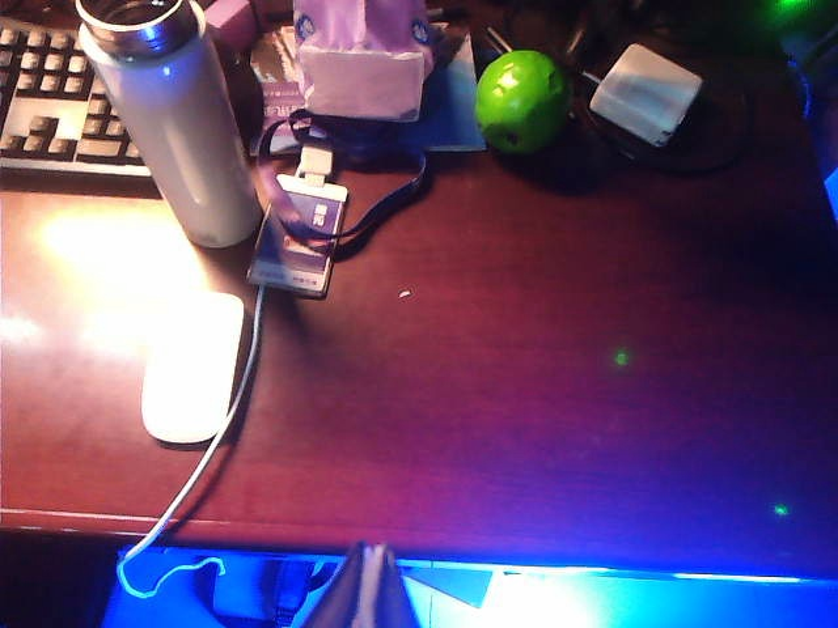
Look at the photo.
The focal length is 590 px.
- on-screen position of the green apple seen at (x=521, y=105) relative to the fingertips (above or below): above
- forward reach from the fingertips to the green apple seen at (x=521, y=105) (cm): 44.2
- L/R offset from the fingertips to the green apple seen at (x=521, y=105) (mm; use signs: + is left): -79
